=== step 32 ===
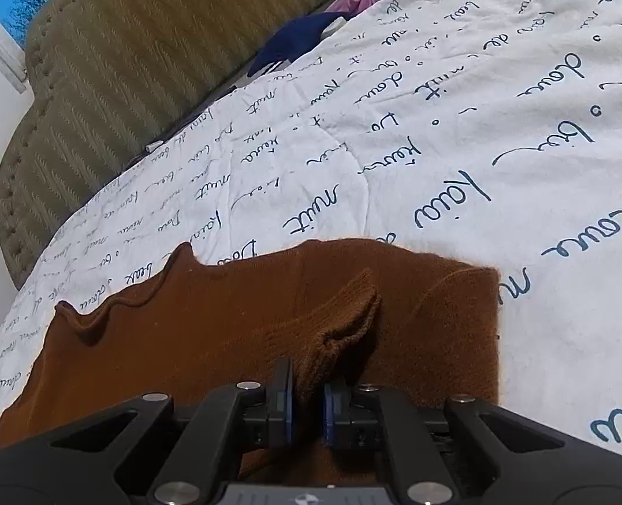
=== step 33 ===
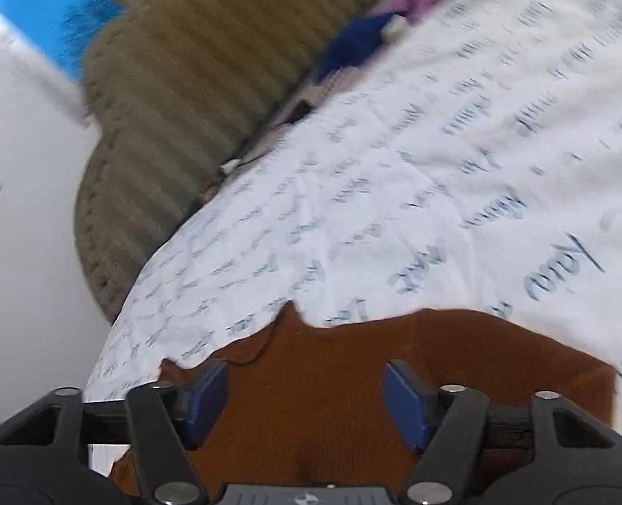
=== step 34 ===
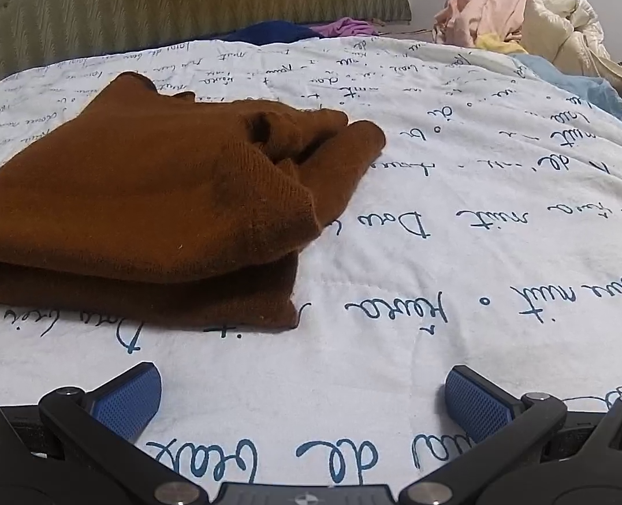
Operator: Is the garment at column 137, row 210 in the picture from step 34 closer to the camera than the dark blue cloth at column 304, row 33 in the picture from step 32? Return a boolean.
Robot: True
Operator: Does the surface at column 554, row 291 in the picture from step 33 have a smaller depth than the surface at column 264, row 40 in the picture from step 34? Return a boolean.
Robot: True
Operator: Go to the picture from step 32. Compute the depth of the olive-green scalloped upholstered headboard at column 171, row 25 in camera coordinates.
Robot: 44 in
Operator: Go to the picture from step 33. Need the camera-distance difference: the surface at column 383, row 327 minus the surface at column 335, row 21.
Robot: -42 in
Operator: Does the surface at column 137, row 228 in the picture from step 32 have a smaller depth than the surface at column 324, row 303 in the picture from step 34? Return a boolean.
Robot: False
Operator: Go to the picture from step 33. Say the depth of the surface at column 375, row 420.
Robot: 8 in
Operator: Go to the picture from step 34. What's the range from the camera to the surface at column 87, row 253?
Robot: 6 in
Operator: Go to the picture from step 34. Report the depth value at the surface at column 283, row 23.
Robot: 43 in
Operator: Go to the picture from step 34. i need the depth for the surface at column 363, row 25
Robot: 43 in
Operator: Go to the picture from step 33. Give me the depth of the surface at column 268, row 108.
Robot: 49 in
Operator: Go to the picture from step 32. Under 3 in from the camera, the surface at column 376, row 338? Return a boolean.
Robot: False
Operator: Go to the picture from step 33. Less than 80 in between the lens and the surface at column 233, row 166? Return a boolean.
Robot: True
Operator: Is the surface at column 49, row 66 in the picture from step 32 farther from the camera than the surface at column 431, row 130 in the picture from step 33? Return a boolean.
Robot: True
